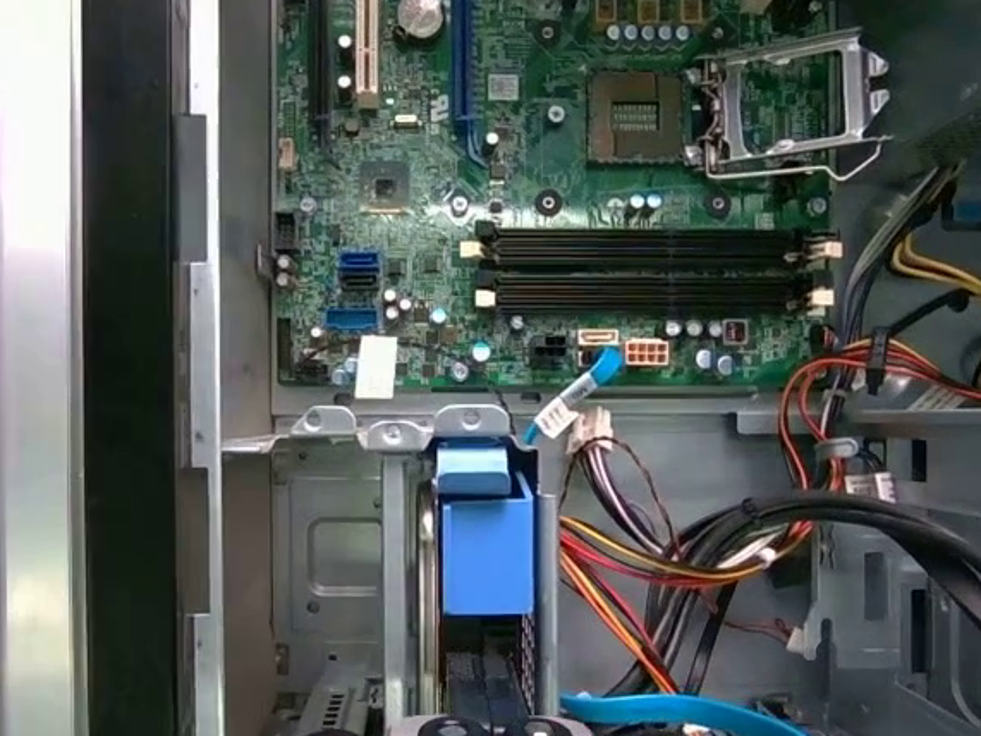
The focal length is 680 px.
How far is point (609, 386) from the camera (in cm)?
30.3
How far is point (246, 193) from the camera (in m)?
0.265
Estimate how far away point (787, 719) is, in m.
0.308
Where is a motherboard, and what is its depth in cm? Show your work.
Location: (499, 202)
Edge pixels: (275, 196), (830, 196)
Size in pixels = 830 - 275 = 555 px
True size ~ 24.6 cm
Distance from the camera = focal length * true size / size in pixels = 680 * 24.6 / 555 = 30.1 cm
